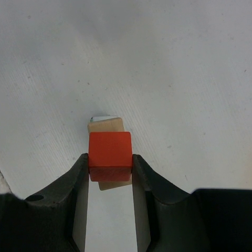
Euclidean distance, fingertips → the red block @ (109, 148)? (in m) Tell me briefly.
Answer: The red block @ (109, 148) sits 0.010 m from the gripper's fingertips.
